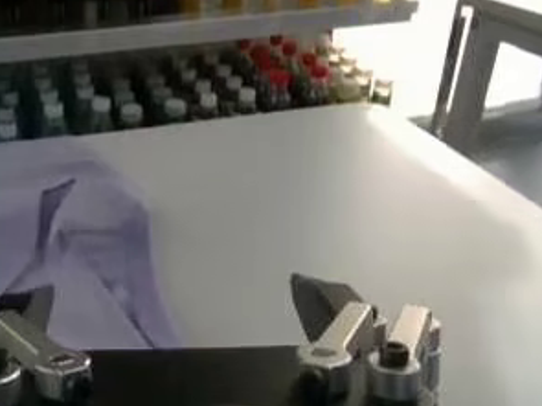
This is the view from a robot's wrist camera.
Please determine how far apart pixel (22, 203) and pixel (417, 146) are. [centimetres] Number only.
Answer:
31
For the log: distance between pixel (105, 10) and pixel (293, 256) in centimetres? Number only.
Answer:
73
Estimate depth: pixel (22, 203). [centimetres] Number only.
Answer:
38
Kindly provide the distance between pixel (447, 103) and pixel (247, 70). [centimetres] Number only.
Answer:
38
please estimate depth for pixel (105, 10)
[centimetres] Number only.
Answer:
94
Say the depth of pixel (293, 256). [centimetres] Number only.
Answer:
36
